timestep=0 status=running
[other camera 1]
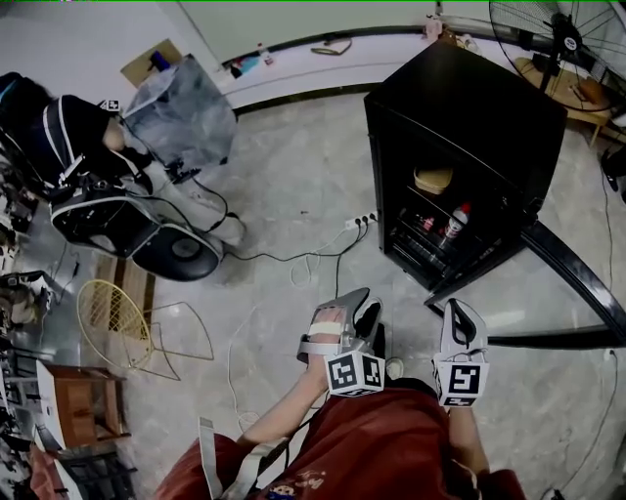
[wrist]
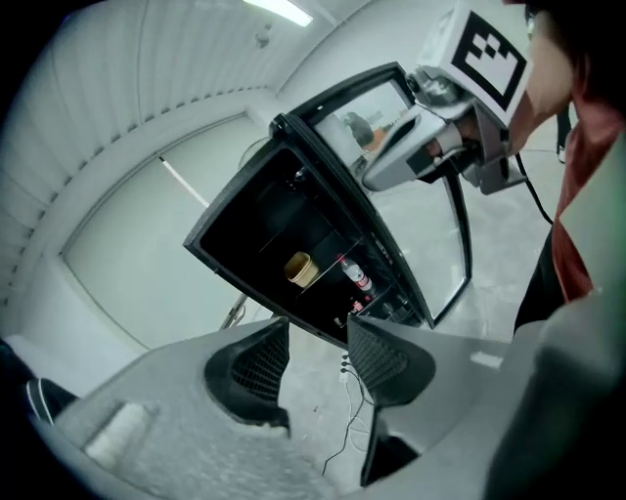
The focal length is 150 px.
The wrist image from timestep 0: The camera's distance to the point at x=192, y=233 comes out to 12 inches.
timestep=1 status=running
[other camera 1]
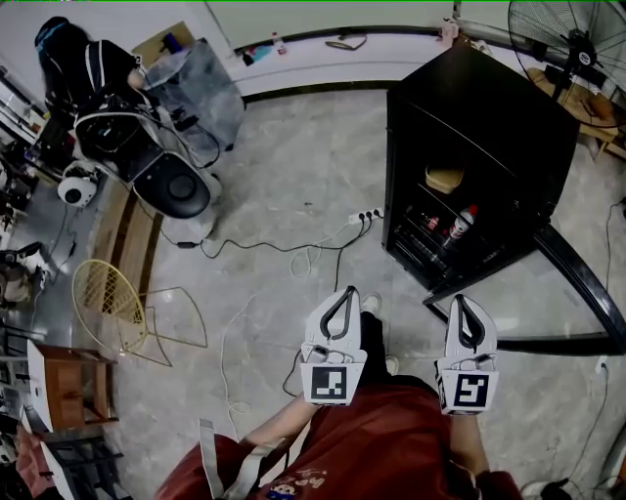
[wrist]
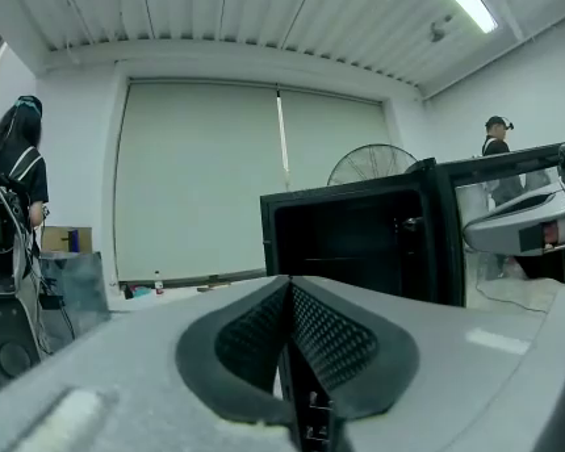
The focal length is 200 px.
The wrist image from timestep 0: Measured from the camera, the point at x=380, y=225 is 13 inches away.
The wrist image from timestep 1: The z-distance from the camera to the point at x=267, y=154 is 79 inches.
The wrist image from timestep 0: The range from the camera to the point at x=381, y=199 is 14 inches.
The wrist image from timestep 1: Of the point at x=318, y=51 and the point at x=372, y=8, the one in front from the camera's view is the point at x=372, y=8.
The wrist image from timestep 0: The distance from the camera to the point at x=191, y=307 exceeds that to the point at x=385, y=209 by 36 inches.
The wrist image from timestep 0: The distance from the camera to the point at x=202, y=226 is 12 inches.
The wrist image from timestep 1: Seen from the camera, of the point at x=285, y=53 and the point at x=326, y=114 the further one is the point at x=326, y=114.
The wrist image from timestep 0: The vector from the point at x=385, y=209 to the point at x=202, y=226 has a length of 18 inches.
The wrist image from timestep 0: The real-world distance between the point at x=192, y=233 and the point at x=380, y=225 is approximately 17 inches.
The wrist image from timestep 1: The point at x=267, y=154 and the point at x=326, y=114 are 40 inches apart.
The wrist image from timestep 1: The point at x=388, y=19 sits 49 inches from the camera.
